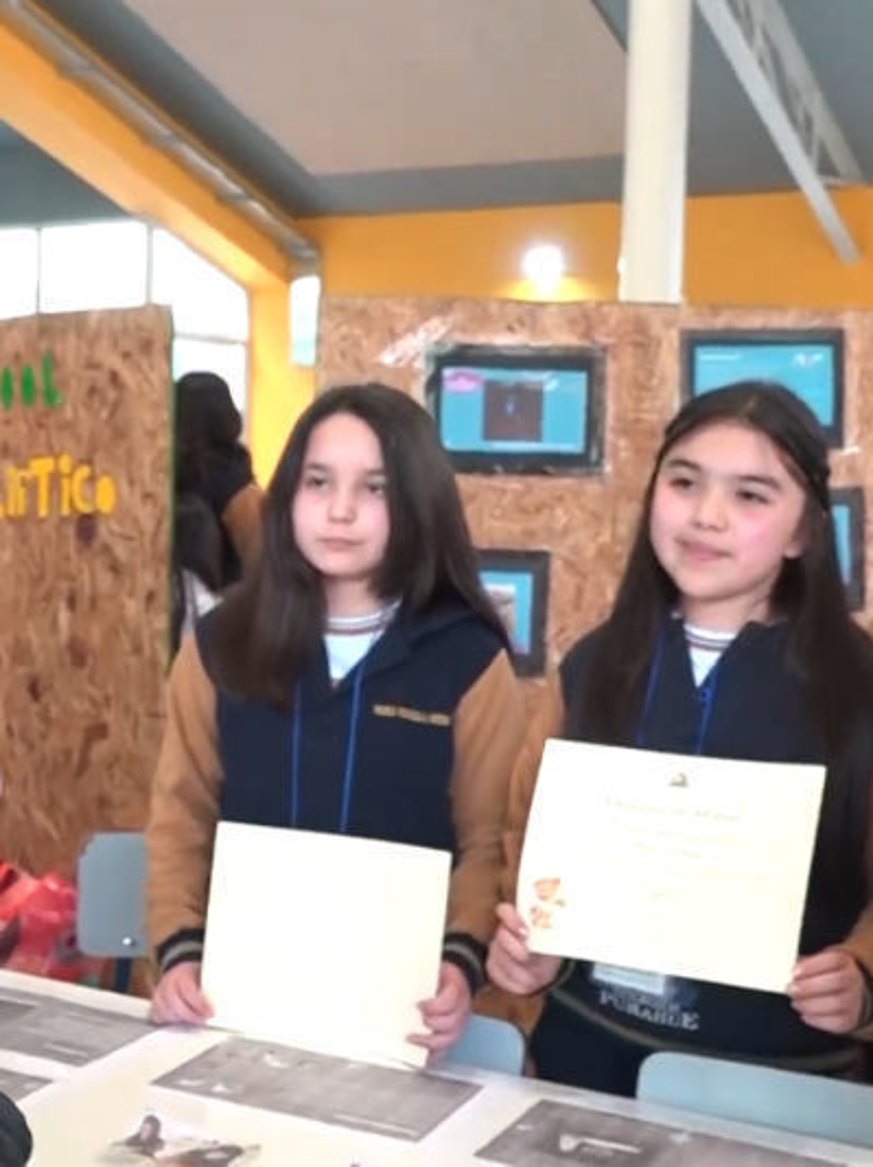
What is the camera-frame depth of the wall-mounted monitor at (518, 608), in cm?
406.6
